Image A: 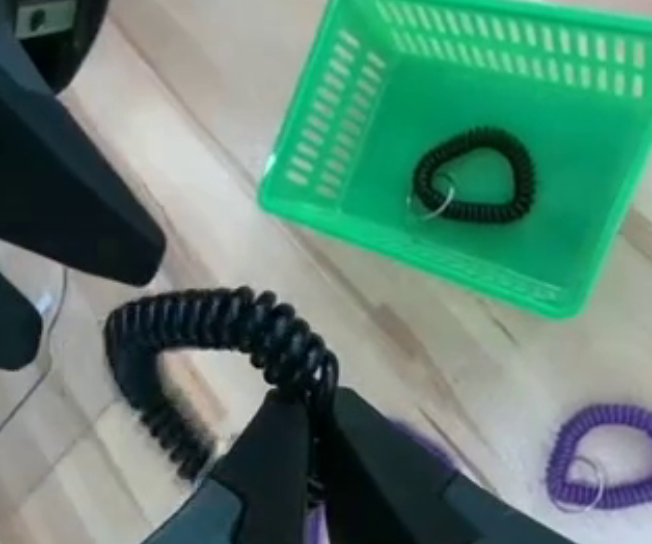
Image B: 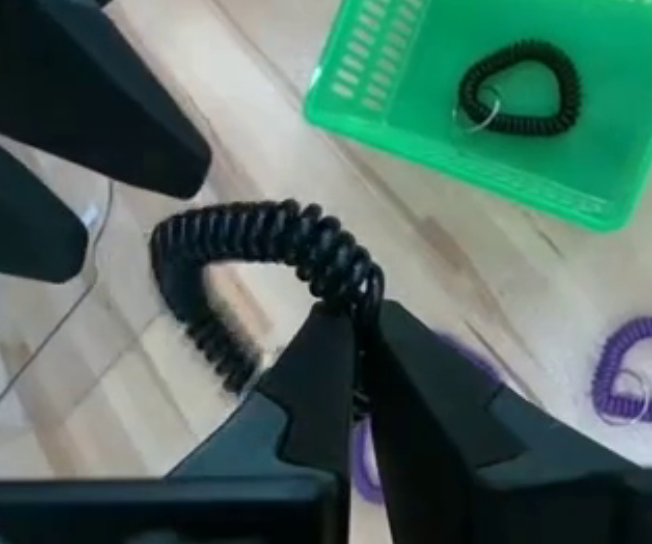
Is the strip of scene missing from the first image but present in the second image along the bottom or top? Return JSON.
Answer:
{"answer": "bottom"}
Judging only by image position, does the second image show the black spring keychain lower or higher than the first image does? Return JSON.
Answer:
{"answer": "higher"}
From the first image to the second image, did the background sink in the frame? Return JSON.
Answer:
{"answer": "no"}
